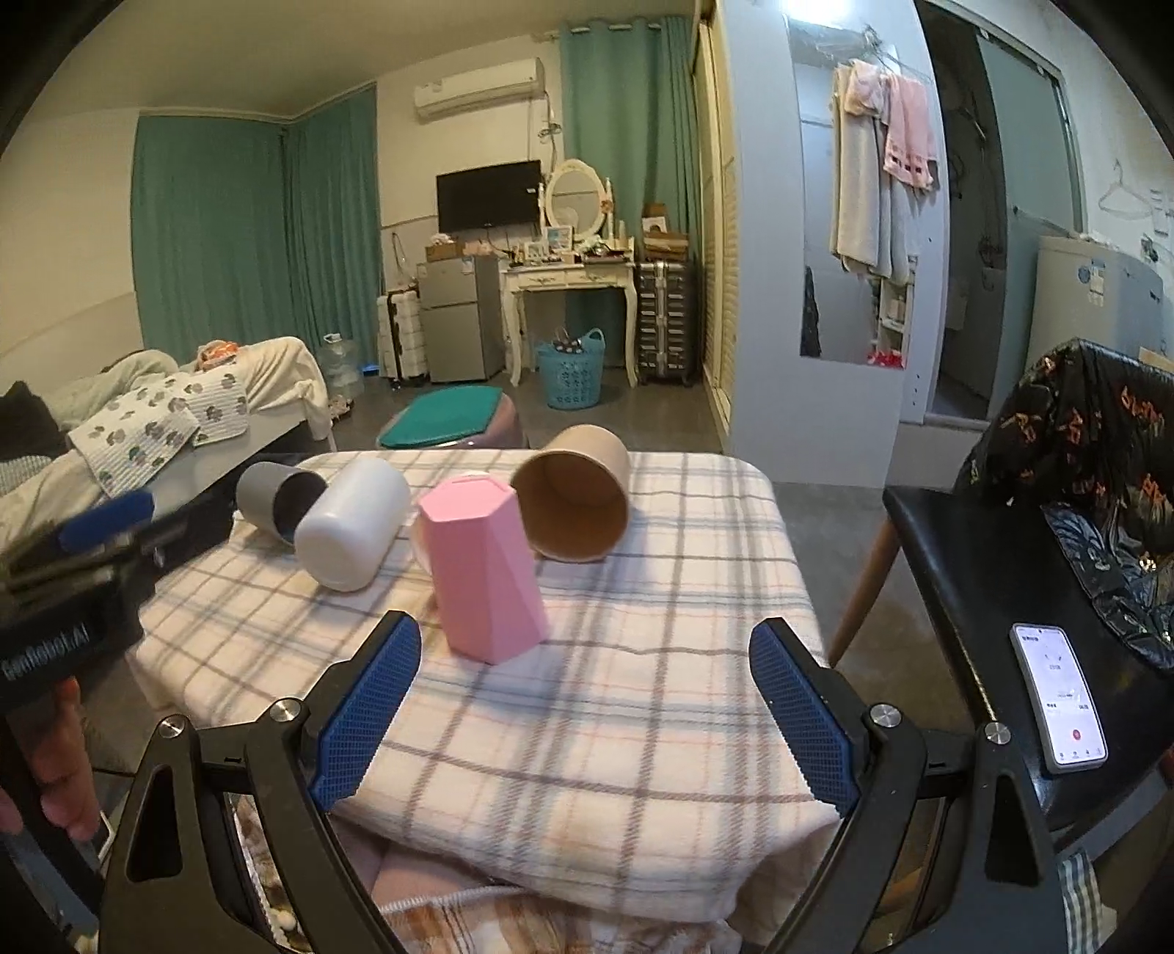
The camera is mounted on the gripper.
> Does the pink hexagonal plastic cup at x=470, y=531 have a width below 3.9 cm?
no
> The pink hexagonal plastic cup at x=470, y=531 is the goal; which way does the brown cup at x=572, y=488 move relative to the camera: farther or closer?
closer
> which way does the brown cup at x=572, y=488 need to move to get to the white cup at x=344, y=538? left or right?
left
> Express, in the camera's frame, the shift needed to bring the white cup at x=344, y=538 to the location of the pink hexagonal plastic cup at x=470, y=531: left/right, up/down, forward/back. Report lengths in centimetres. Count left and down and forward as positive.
(-11.0, -1.2, -6.3)
